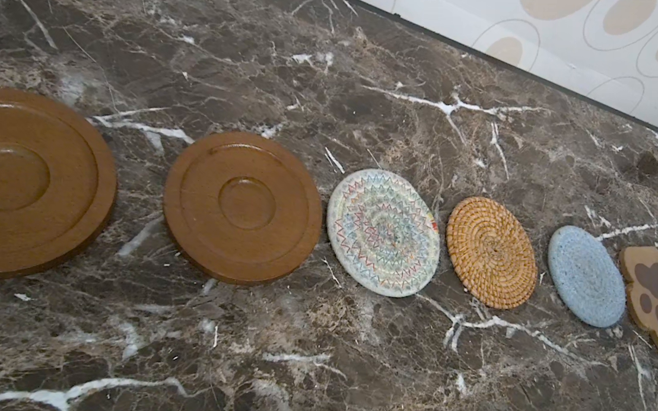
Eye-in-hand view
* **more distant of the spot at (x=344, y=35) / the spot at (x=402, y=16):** The spot at (x=402, y=16).
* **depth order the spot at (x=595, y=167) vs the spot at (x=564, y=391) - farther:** The spot at (x=595, y=167).
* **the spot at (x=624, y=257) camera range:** 17.2in.
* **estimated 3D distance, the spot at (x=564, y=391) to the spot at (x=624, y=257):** 7.7in.
